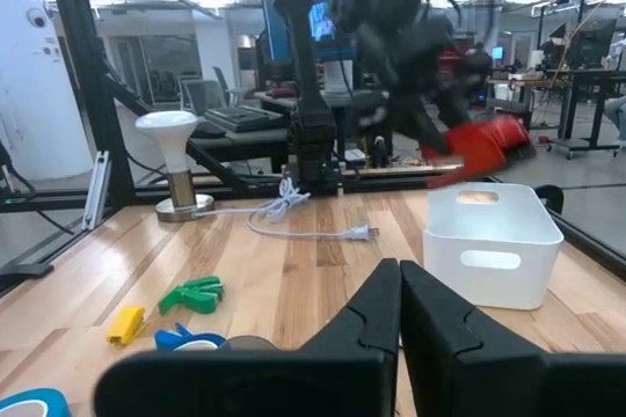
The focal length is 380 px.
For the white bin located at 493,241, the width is 0.130 metres.
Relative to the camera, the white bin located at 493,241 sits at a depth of 0.374 metres.
